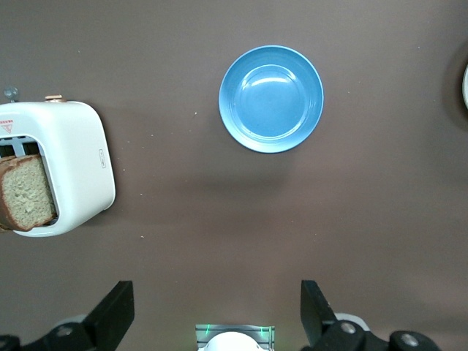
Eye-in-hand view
On screen, must the bread slice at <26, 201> move down or up to reach the toaster?
up
The blue plate at <272, 89> is the target. Which way does the bread slice have to move in the image to reach it, right or left?
right
Versus the blue plate at <272, 89>, is the toaster further right or further left in the image?
left
Estimate the width of the blue plate at <272, 89>: is it below 100 millimetres? Write 1 for yes and 0 for no.
0
On the screen, to get to the blue plate at <272, 89>, which vertical direction does the bread slice need to take?
up
